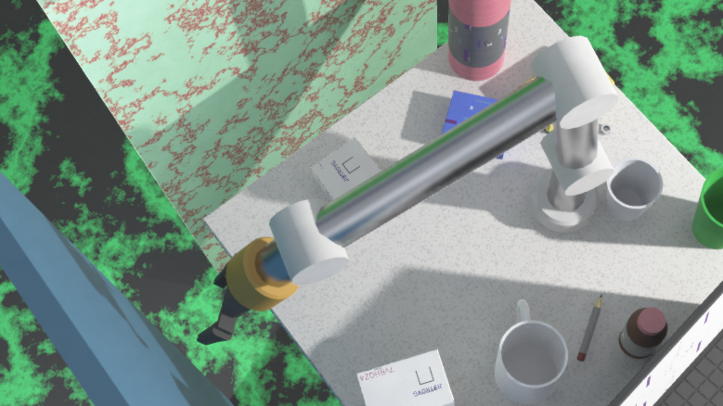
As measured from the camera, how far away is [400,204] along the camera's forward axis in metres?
1.12

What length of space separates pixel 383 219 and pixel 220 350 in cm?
132.8

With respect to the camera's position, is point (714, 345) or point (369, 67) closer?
point (714, 345)

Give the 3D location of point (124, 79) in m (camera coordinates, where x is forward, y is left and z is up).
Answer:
(1.505, 0.313, 0.164)

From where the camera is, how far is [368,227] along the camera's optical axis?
112.9 centimetres

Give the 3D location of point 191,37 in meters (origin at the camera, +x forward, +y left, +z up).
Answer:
(1.531, 0.228, 0.223)

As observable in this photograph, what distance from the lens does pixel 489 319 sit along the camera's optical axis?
1420 millimetres

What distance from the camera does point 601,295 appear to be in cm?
141.6

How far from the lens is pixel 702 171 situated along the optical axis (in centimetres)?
244.7

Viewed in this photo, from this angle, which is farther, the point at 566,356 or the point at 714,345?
the point at 714,345

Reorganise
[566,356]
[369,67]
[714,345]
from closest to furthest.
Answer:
[566,356], [714,345], [369,67]

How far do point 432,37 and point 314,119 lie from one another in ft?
0.86

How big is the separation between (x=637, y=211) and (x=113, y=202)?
1.43 m

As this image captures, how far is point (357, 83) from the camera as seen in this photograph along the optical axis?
2.00m

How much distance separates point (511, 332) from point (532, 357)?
0.322ft

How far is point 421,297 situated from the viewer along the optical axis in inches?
56.53

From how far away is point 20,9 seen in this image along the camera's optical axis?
8.847 ft
